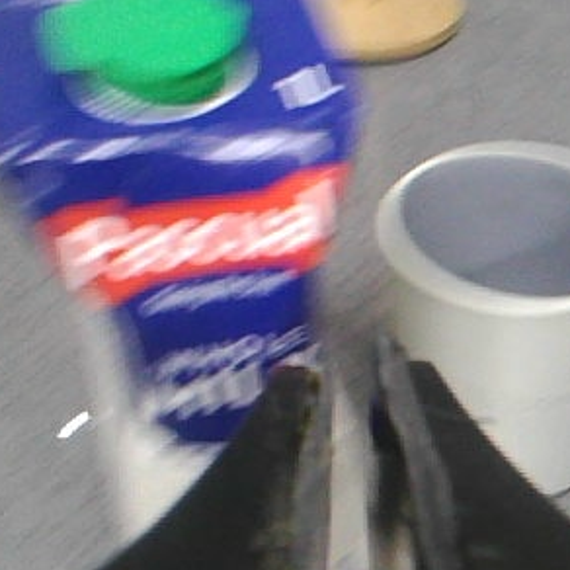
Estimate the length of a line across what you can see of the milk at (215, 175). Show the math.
Real size ≈ 6.2 cm
Endpoints: (44, 242), (356, 122)
Apparent size = √((356 − 44)² + (242 − 122)²) = 334 px
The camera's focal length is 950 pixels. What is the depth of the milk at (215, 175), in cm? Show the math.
Distance = focal length × real size ÷ apparent size = 950 × 6.2 ÷ 334 = 17.6 cm
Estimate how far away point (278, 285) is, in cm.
18.9
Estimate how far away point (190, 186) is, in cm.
17.9
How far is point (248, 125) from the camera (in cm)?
17.8
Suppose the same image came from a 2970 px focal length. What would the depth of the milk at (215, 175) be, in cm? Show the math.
Distance = focal length × real size ÷ apparent size = 2970 × 6.2 ÷ 334 = 55.1 cm
